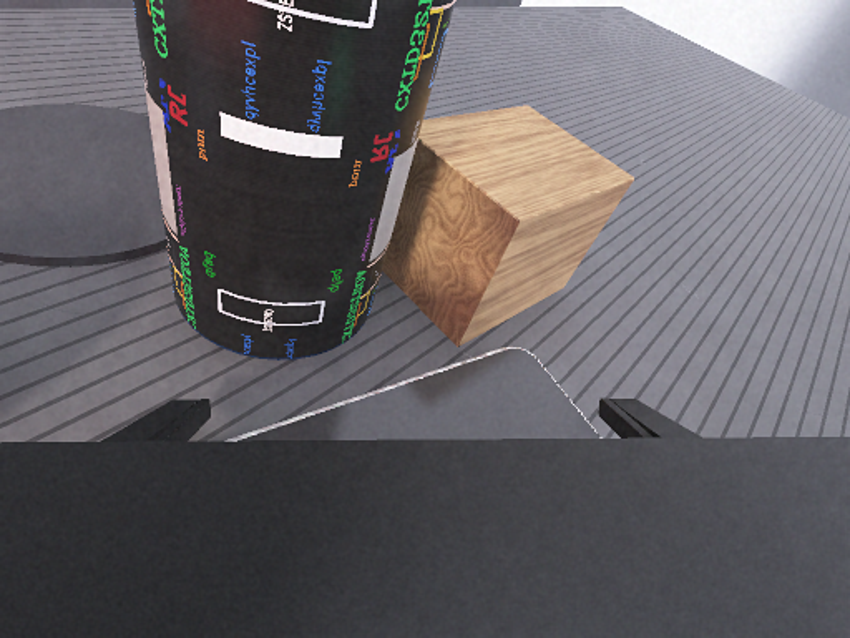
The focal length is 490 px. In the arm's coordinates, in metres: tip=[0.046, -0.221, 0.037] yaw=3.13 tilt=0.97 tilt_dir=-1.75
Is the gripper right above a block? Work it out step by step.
Block: at (497, 216)
Going straight down, the gripper lands at: (395, 435)
Gap right in the image ≈ 0.020 m
Gap up in the image ≈ 0.049 m
Image right, in the arm's axes = (cos(yaw), sin(yaw)) = (cos(3.13), sin(3.13)) = (-1.000, 0.012)
Image up, in the arm's axes = (-sin(yaw), cos(yaw)) = (-0.012, -1.000)
Move = gap right × image right + gap up × image up = 0.020 × (-1.000, 0.012) + 0.049 × (-0.012, -1.000) = (-0.021, -0.049) m
Goal = tip + move = (0.046, -0.221) + (-0.021, -0.049) = (0.025, -0.270) m
Length of the move = √((-0.021)² + (-0.049)²) = 0.053 m
Lined up (within 0.02 m)? 0.053 ≥ 0.02, so no
